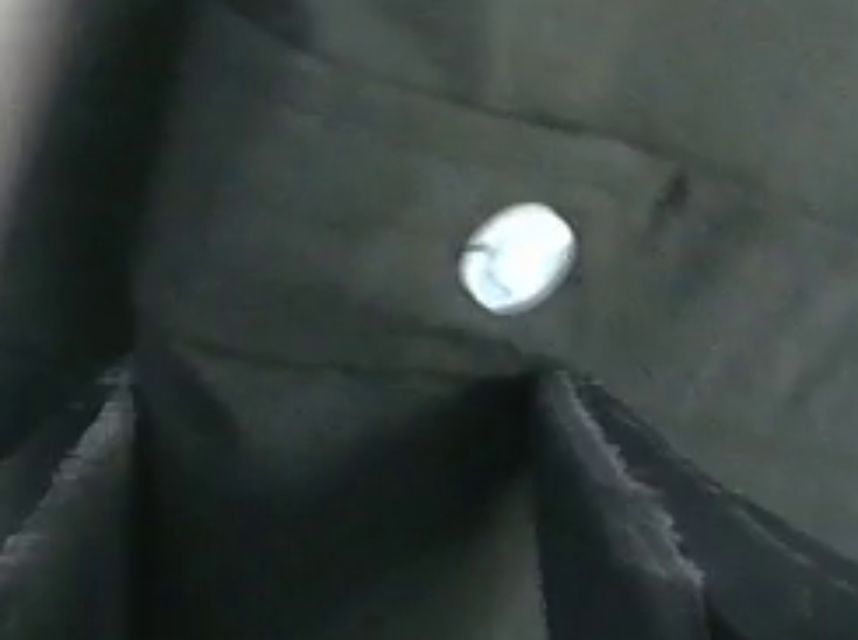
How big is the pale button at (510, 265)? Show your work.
Physical size: about 1.2 cm
Edges: (476, 300), (557, 219)
Apparent size = sqrt((557 - 476)^2 + (300 - 219)^2) = 115 px
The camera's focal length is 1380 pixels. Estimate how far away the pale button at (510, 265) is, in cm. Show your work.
Distance from the camera = focal length * physical size / apparent size = 1380 * 1.2 / 115 = 14.4 cm
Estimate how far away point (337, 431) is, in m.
0.138
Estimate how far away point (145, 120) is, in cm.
14.2
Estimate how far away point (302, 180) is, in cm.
12.9
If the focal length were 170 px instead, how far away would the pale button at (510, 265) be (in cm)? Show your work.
Distance from the camera = focal length * physical size / apparent size = 170 * 1.2 / 115 = 1.8 cm
